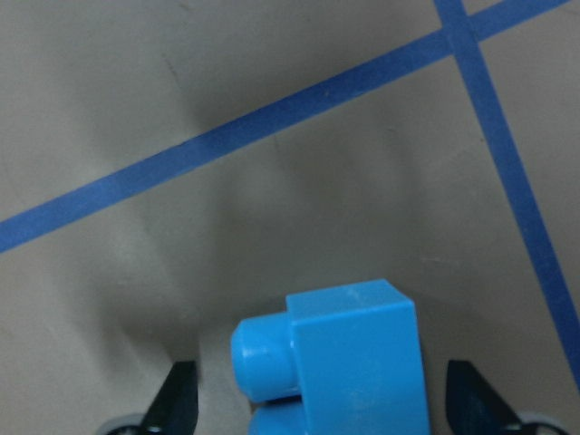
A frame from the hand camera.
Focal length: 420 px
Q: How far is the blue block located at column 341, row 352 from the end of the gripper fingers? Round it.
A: 0.04 m
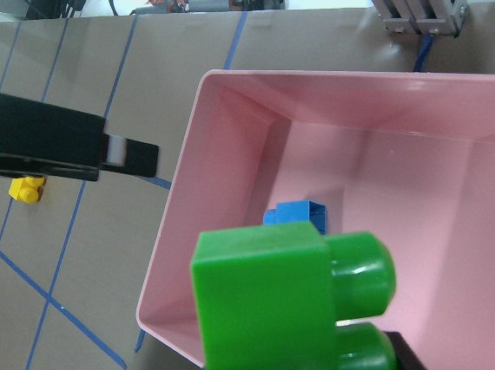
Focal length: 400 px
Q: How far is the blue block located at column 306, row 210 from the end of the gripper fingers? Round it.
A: 0.21 m
